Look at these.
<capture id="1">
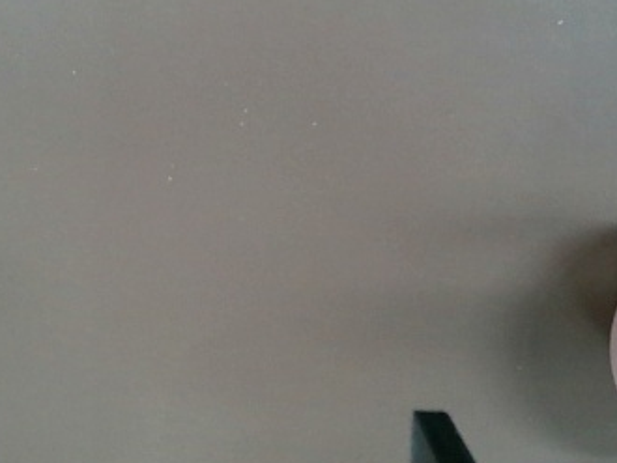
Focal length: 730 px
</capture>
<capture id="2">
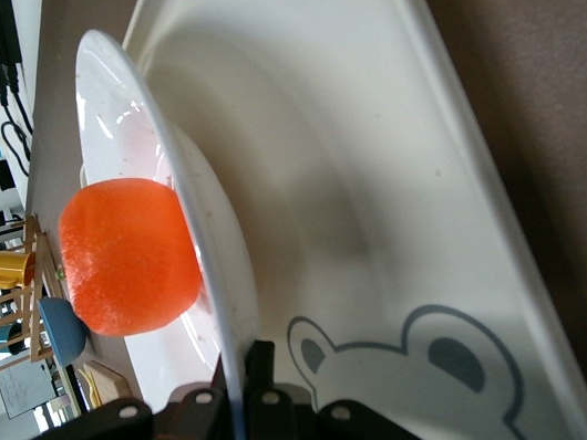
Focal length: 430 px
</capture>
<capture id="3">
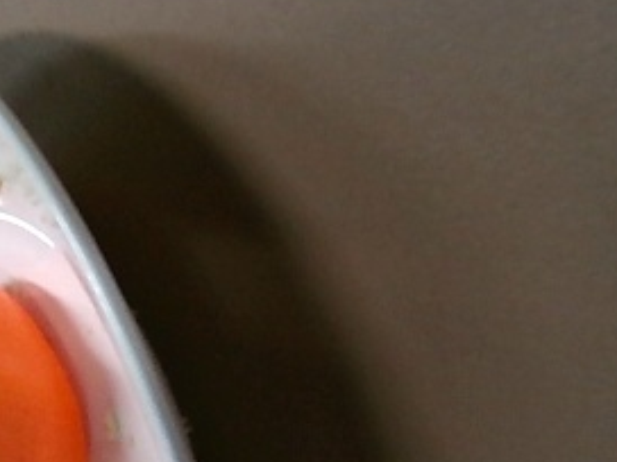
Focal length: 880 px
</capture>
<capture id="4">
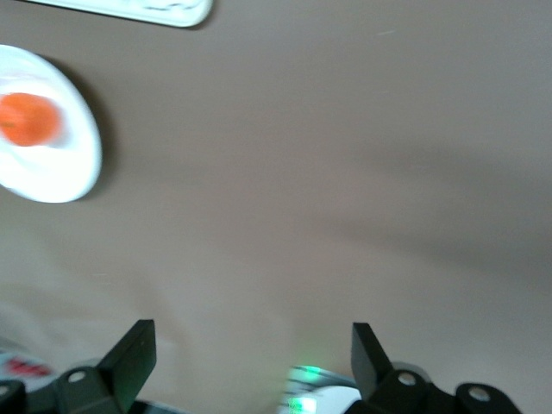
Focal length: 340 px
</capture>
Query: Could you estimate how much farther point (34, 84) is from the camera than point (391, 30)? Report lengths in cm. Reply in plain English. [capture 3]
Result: Looks like 6.6 cm.
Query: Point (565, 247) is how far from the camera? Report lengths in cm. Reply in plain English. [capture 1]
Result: Close to 58.9 cm.
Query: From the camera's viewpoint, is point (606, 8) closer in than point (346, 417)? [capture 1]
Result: yes
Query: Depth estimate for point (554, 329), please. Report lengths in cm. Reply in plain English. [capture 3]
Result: I'd say 11.2 cm.
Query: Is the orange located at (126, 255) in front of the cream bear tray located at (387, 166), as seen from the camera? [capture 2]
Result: no
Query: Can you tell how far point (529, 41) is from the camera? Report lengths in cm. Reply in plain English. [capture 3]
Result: Around 10.8 cm.
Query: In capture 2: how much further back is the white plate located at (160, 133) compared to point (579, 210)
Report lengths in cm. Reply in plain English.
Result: Approximately 3.6 cm.
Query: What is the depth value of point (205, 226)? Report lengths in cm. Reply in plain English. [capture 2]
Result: The camera is 11.8 cm from point (205, 226).
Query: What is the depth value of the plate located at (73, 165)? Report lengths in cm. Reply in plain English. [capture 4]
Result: 51.3 cm or so.
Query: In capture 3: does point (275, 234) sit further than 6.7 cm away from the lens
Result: yes
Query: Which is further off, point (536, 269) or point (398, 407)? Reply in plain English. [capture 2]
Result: Point (398, 407) is further.
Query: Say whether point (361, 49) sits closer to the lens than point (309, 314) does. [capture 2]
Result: yes
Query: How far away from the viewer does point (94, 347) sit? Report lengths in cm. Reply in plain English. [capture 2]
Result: Somewhere near 72.4 cm.
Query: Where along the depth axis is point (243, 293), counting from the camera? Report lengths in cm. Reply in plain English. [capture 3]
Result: Looks like 15.1 cm.
